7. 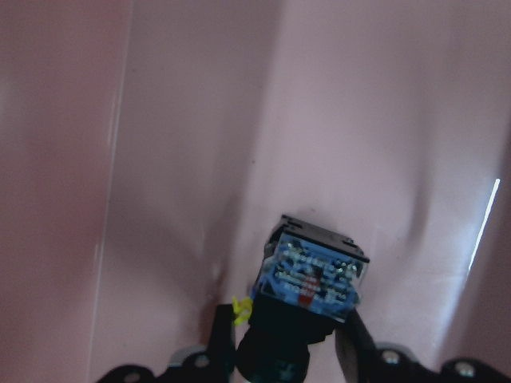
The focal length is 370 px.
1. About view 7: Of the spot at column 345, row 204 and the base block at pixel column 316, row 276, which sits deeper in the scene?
spot at column 345, row 204
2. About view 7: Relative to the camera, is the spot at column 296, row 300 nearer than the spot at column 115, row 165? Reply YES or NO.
YES
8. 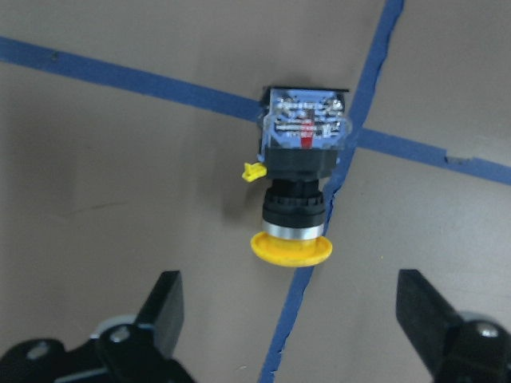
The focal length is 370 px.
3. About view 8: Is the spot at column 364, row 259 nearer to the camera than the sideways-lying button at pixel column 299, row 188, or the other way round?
sideways-lying button at pixel column 299, row 188
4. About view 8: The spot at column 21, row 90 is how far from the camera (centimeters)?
16.5
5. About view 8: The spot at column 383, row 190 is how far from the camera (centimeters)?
20.5
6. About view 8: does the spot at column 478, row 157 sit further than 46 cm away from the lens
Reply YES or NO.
NO
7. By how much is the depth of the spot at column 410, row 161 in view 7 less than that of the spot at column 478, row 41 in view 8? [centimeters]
3.4
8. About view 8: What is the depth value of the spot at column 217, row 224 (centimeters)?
19.7
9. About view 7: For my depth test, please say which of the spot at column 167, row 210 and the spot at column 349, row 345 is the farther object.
spot at column 167, row 210
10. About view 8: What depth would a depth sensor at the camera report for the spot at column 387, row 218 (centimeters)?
21.0
